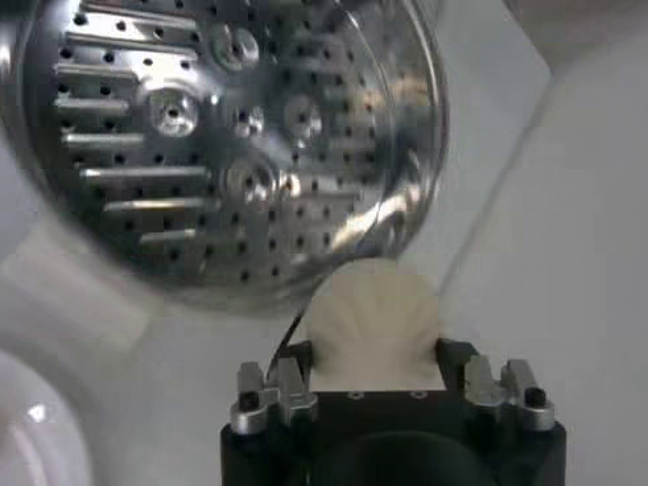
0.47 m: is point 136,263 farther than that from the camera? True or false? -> false
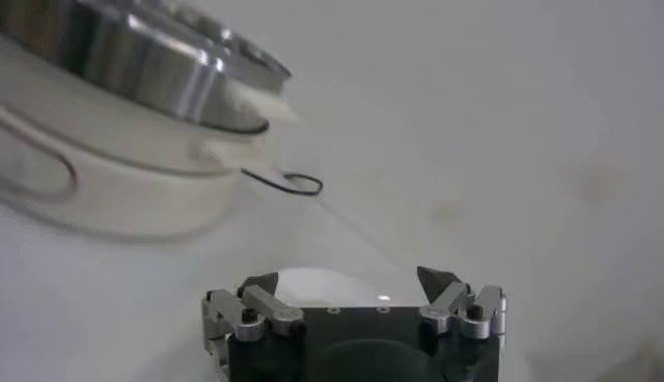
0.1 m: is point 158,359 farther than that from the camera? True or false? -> true
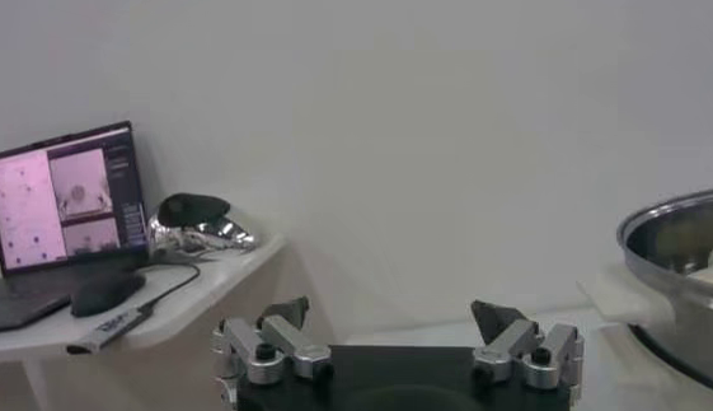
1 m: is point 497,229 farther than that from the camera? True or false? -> false
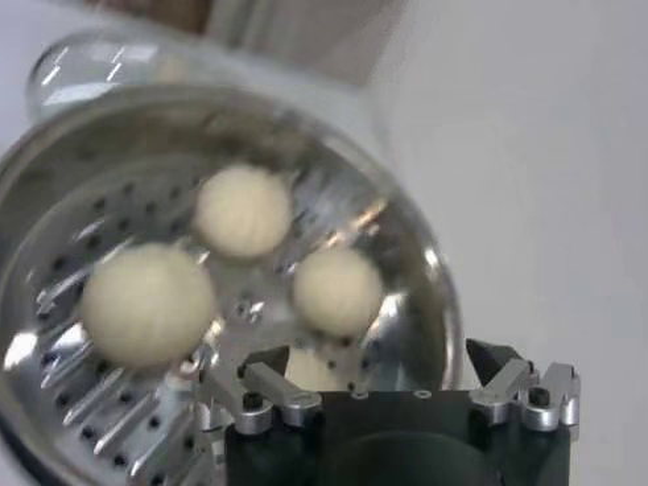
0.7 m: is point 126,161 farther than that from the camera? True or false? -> false
